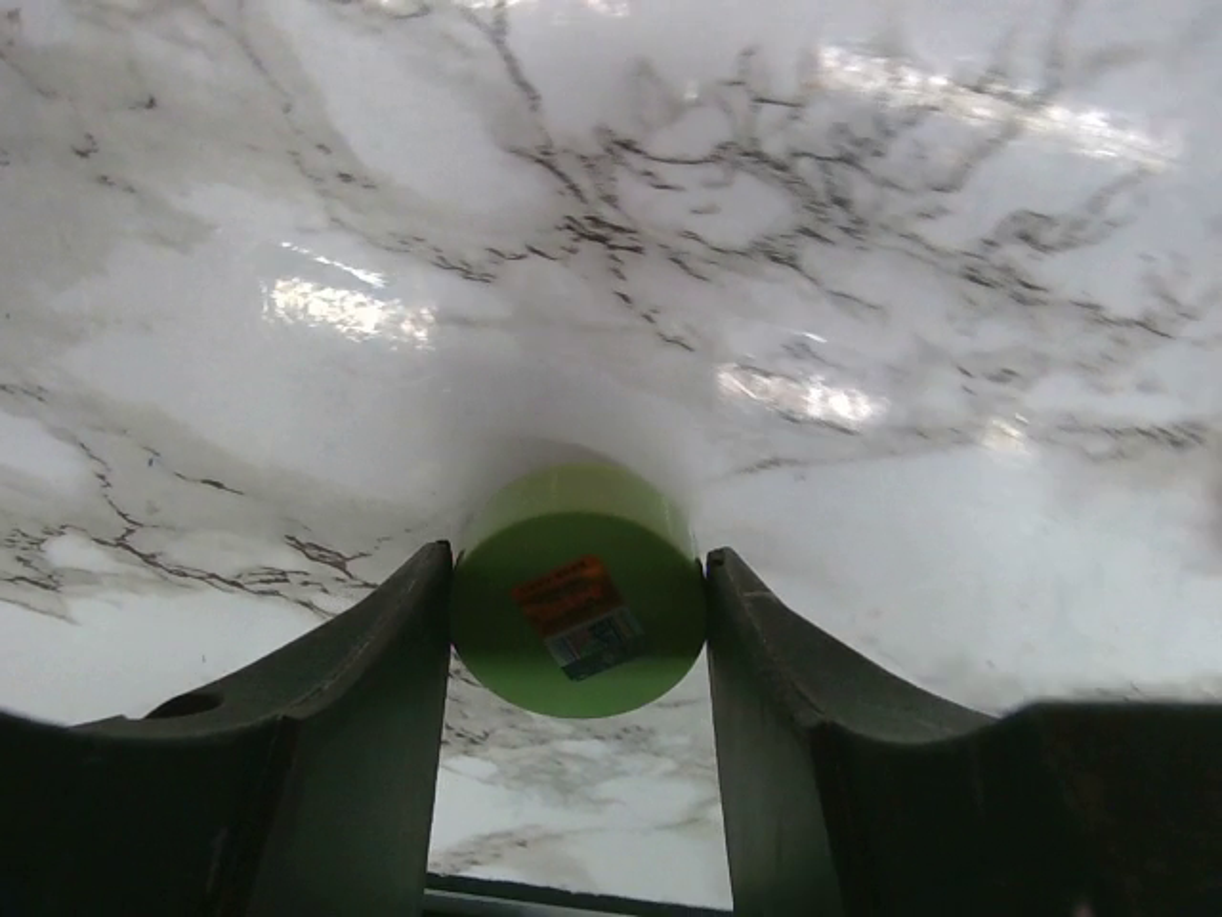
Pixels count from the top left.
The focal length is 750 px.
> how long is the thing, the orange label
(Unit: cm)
1.7 cm
